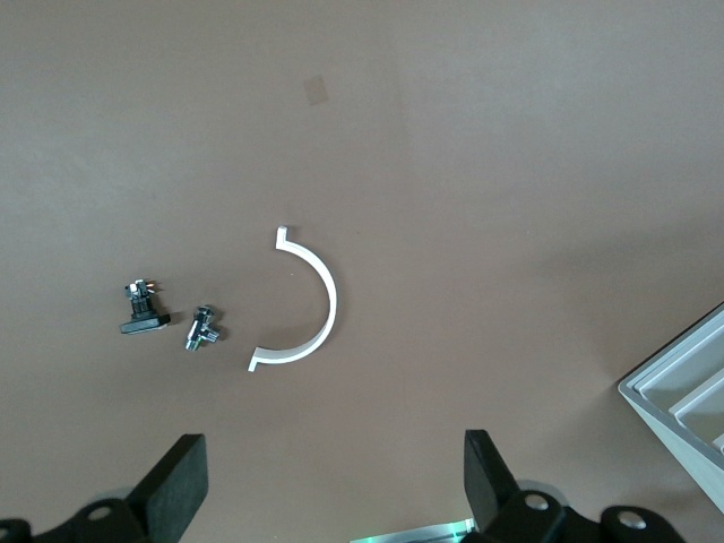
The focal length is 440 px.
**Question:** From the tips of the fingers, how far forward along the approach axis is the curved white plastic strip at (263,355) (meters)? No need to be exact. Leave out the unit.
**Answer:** 0.41

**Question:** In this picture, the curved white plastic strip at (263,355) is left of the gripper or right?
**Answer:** left

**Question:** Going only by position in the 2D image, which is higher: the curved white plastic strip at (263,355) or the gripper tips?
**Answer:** the curved white plastic strip at (263,355)

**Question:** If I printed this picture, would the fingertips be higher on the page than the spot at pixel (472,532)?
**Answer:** yes

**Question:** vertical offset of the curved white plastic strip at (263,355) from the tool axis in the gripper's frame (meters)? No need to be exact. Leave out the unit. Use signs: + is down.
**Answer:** 0.08

